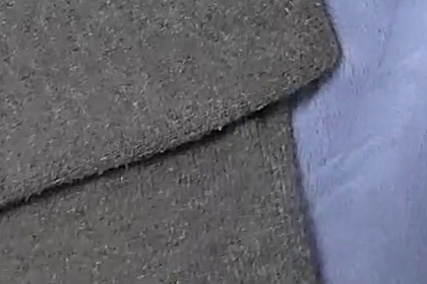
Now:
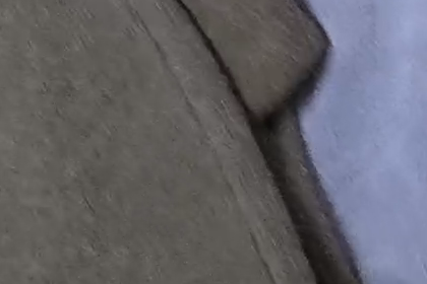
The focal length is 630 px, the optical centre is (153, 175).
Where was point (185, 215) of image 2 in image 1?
[157, 191]
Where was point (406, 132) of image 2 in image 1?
[403, 154]
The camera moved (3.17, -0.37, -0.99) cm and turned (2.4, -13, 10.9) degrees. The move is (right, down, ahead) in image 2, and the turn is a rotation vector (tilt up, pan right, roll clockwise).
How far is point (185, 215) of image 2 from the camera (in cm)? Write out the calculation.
Same point in image 1: (157, 191)
Lens distortion: small
Without the rotation = (157, 191) rotated by (-2.4, 13, -10.9) degrees = (308, 203)
Disparity in x = 308 - 185 = 123 px
Pixels from centre = 308 - 153 = 155 px
Depth = (focal length * move right - pixels from centre * move ahead) / disparity = (630 * 3.17 - 155 * (-0.99)) / 123 = (1997.1 - (-153.45)) / 123 = 2150.55 / 123 = 17.5 cm
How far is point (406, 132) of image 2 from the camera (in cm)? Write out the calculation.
Same point in image 1: (403, 154)
Lens distortion: too large to triangulate
Estimated depth ≈ 13.8 cm
